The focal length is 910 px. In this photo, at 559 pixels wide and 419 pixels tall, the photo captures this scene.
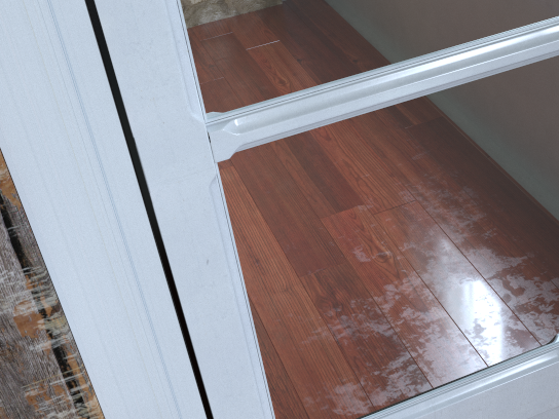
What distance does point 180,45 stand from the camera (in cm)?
76

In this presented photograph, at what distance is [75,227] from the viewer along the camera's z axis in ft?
2.66

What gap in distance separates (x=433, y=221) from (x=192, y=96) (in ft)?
1.03

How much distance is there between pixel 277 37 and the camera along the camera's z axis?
0.79 meters

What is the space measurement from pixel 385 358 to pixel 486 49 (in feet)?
1.25

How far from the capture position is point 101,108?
76cm

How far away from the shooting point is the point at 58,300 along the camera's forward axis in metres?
0.84

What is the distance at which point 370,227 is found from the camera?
94 centimetres

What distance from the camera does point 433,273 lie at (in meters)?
1.00

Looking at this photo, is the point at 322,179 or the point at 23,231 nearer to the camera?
the point at 23,231

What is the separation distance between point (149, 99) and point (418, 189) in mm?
308

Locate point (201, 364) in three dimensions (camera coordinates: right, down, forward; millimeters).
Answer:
(-78, 157, 939)

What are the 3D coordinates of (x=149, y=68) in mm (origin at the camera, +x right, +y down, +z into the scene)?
(-106, -116, 753)

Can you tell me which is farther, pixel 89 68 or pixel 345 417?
pixel 345 417

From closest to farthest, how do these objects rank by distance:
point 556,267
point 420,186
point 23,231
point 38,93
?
point 38,93 < point 23,231 < point 420,186 < point 556,267

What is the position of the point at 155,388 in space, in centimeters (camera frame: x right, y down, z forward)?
(-12, 18, 94)

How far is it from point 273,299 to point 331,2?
32cm

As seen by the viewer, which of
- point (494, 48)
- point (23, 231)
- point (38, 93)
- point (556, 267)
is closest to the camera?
point (38, 93)

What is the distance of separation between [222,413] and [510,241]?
1.21ft

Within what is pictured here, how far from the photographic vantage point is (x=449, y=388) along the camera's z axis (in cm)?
111

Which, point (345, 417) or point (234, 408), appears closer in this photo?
point (234, 408)

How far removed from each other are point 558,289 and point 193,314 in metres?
0.46

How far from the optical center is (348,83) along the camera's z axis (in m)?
0.84
